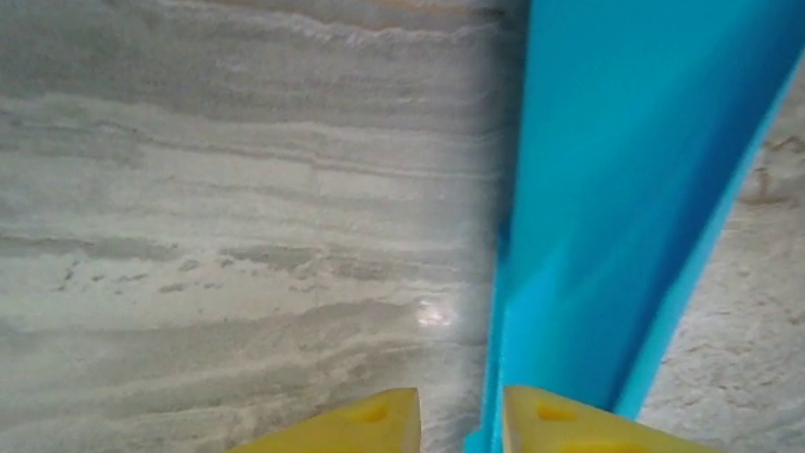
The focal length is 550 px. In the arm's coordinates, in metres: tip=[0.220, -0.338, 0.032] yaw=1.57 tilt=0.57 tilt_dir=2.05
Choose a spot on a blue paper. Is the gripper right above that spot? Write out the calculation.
Blue paper: at (672, 17)
Spot straight below the gripper: (418, 377)
Error right in the picture ≈ 0.051 m
Error up in the picture ≈ 0.069 m
Picture right, in the arm's axes = (cos(yaw), sin(yaw)) = (cos(1.57), sin(1.57)) = (0.001, 1.000)
Picture up, in the arm's axes = (-sin(yaw), cos(yaw)) = (-1.000, 0.001)
Move = error right × picture right + error up × picture up = 0.051 × (0.001, 1.000) + 0.069 × (-1.000, 0.001) = (-0.069, 0.051) m
Target = tip + move = (0.220, -0.338) + (-0.069, 0.051) = (0.151, -0.287) m
Length of the move = √((-0.069)² + 0.051²) = 0.086 m
Lined up (within 0.02 m)? 0.086 ≥ 0.02, so no
